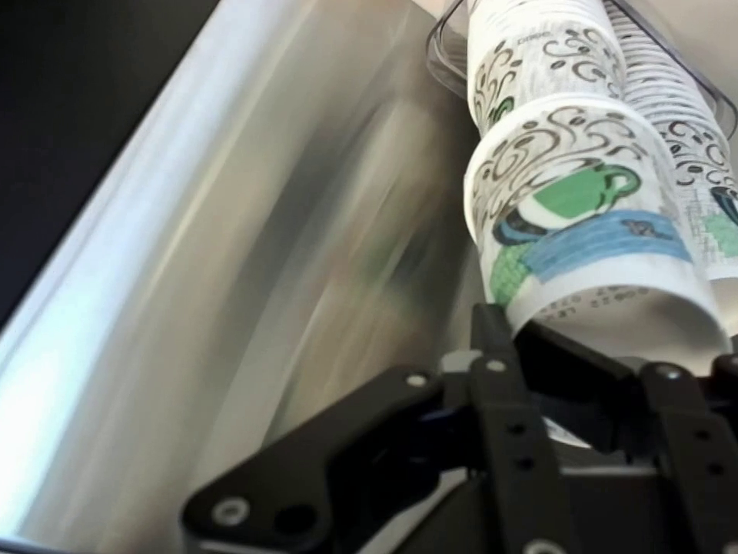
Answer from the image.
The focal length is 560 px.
Q1. Would you say point (x=585, y=272) sits under 110 mm away from the camera? Return JSON.
A1. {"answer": false}

Q2. How distant is point (x=585, y=272) from point (x=633, y=205), in millimeters? Return JSON.
A2. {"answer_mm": 30}

Q3. Depth estimate for point (x=31, y=358), please. [millimeters] Return JSON.
A3. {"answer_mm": 194}

Q4. Distance between point (x=605, y=234) and point (x=626, y=59) please
[millimeters] Return JSON.
A4. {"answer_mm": 280}

Q5. what is distance of point (x=633, y=205) to the camera
[millimeters] Return JSON.
A5. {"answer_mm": 155}

Q6. How far from point (x=31, y=358) is point (x=221, y=251), in millimeters? Return JSON.
A6. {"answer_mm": 88}

Q7. closer one? point (x=626, y=59) / point (x=449, y=31)
Return JSON.
A7. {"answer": "point (x=626, y=59)"}

Q8. What depth would a depth sensor at the camera report for point (x=221, y=251), in millimeters? Return JSON.
A8. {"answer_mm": 259}

